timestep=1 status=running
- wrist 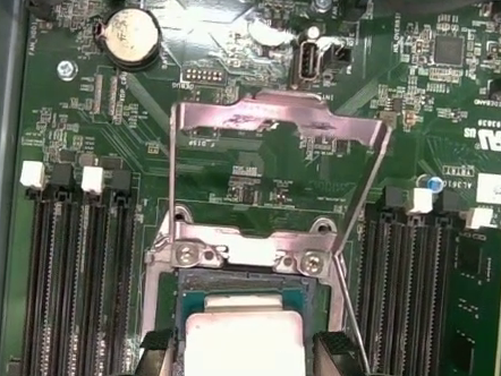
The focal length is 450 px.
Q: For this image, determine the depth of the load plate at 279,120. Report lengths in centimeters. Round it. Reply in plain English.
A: The depth is 17 centimetres.
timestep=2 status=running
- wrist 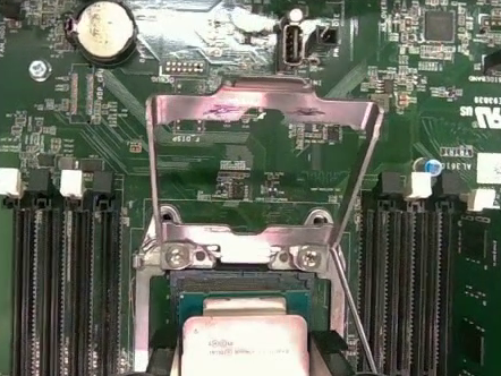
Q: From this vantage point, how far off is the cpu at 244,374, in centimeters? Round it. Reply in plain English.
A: Around 14 centimetres.
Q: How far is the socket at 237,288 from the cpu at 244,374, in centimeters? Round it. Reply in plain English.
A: approx 3 centimetres
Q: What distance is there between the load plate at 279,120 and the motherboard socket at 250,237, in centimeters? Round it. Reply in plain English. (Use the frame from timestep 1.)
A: About 5 centimetres, straight-line.
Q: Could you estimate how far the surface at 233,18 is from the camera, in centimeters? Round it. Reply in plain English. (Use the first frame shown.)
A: 17 centimetres.
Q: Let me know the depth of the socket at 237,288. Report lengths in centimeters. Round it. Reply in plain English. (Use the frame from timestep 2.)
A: Roughly 16 centimetres from the viewpoint.
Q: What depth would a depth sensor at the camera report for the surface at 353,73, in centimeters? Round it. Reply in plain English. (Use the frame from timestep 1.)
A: It's about 18 centimetres away.
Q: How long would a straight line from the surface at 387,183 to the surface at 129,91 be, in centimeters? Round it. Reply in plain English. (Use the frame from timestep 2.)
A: Close to 10 centimetres.
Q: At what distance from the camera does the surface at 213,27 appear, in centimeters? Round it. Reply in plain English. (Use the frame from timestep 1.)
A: It's about 17 centimetres away.
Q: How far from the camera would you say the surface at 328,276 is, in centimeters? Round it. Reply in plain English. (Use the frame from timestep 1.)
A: Depth: 17 centimetres.
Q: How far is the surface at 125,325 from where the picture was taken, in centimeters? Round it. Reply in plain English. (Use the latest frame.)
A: Its depth is about 16 centimetres.
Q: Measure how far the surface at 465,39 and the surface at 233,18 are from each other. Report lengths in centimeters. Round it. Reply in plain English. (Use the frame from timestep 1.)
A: They're about 9 centimetres apart.
